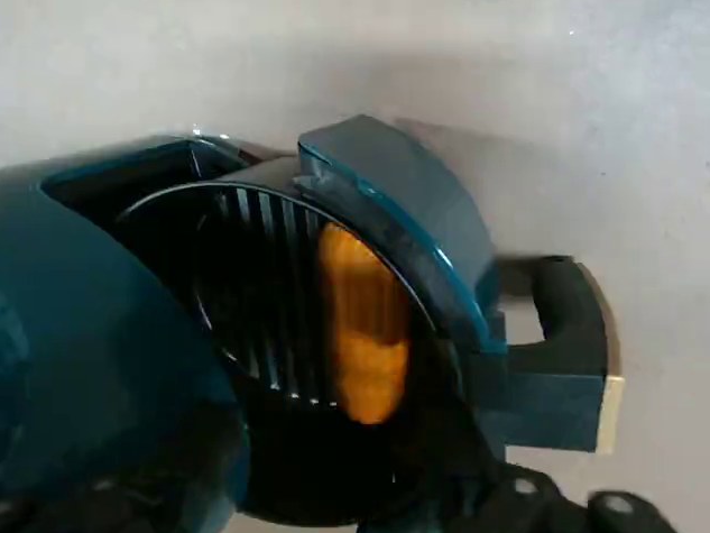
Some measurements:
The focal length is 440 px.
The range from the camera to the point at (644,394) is 27.1 centimetres.
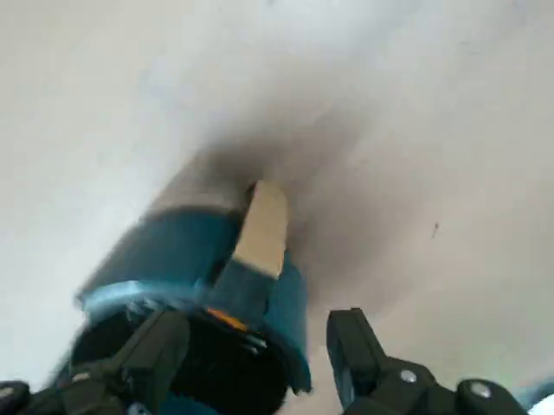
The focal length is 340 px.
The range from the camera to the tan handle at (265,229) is 25.6 centimetres.
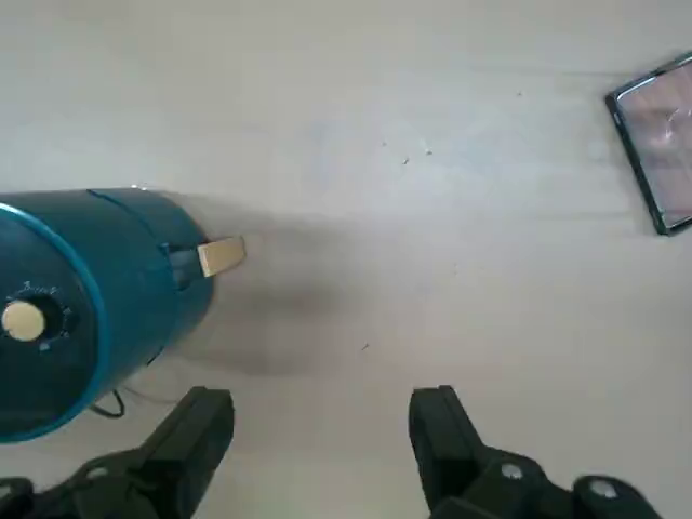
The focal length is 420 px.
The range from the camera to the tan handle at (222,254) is 48.7 centimetres.
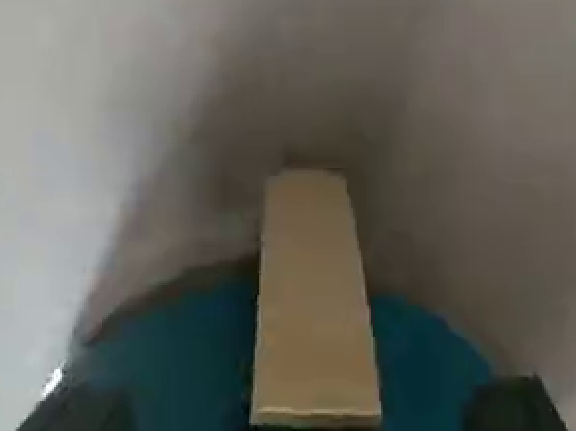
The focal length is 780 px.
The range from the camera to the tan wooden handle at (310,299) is 23.6 centimetres.
